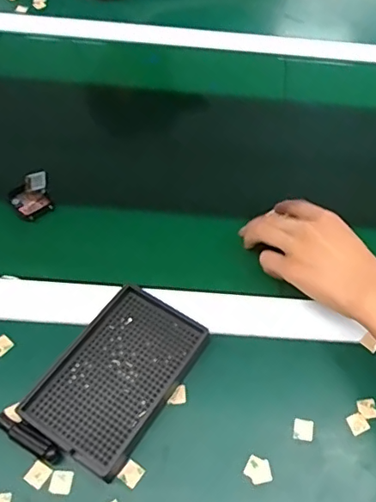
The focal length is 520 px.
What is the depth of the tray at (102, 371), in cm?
43.4
